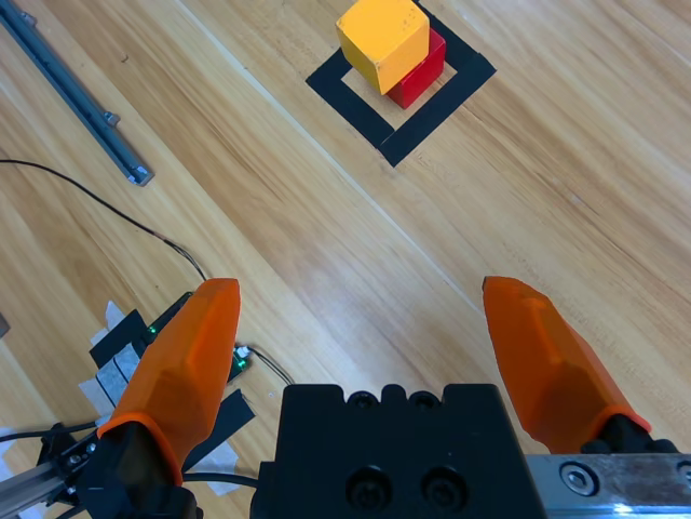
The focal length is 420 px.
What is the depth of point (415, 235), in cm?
30.9
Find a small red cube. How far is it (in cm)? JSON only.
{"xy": [408, 89], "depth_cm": 29.4}
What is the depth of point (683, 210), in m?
0.277
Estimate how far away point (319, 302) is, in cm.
31.9
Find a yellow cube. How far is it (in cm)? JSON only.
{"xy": [382, 32], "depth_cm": 24.3}
